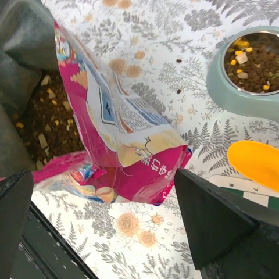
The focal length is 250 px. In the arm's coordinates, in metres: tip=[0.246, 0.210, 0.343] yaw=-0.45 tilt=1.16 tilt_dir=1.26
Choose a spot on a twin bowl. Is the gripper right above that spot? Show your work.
Twin bowl: pixel (263, 107)
Going straight down, the gripper lands at: (157, 197)
Offset right in the picture: about 0.180 m
Offset up in the picture: about 0.142 m
Picture right, in the arm's axes = (cos(yaw), sin(yaw)) = (cos(-0.45), sin(-0.45)) = (0.900, -0.435)
Picture up, in the arm's axes = (-sin(yaw), cos(yaw)) = (0.435, 0.900)
Move = offset right * picture right + offset up * picture up = 0.180 * (0.900, -0.435) + 0.142 * (0.435, 0.900) = (0.224, 0.050) m
New position = tip + move = (0.246, 0.210) + (0.224, 0.050) = (0.470, 0.260) m
Length of the move = sqrt(0.224^2 + 0.050^2) = 0.230 m
Lined up (within 0.02 m)? 0.230 >= 0.02, so no
